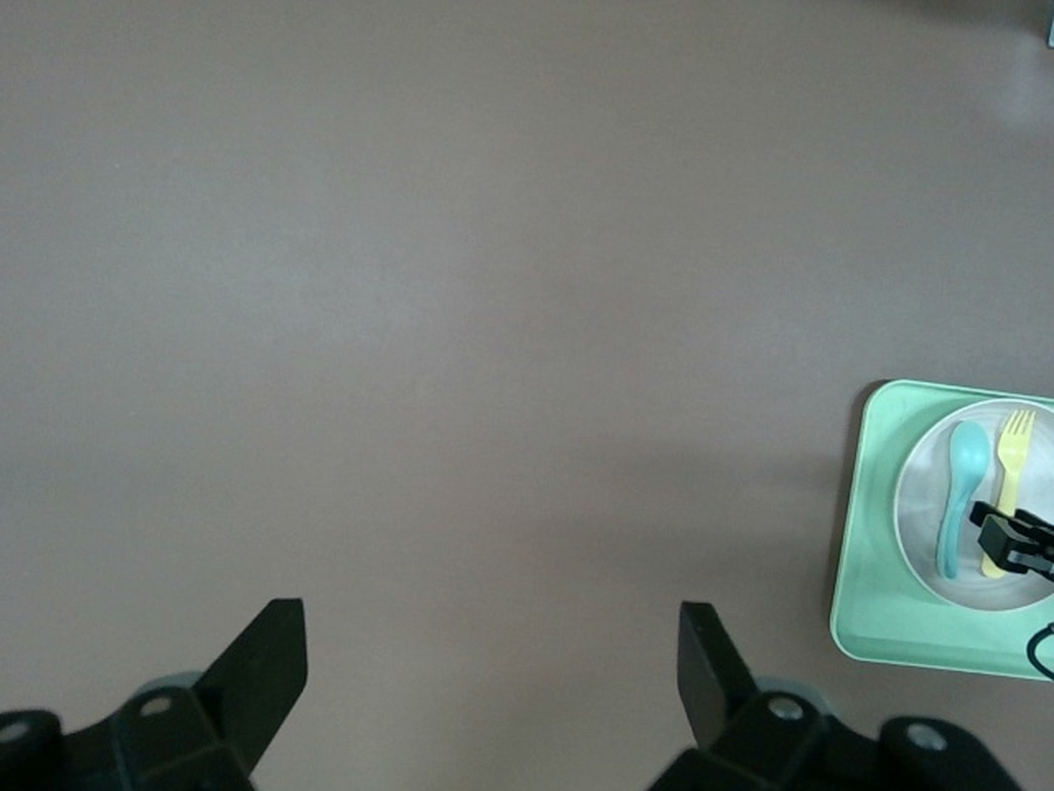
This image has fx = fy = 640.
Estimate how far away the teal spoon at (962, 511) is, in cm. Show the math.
Real size ≈ 14.5 cm
Opposite edges: (954, 580), (973, 423)
Apparent size = √((973 − 954)² + (580 − 423)²) = 158 px
Depth = focal length × real size / apparent size = 640 × 14.5 / 158 = 58.7 cm
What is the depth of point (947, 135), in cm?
57.2
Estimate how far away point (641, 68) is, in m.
0.562
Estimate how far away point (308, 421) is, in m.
0.573
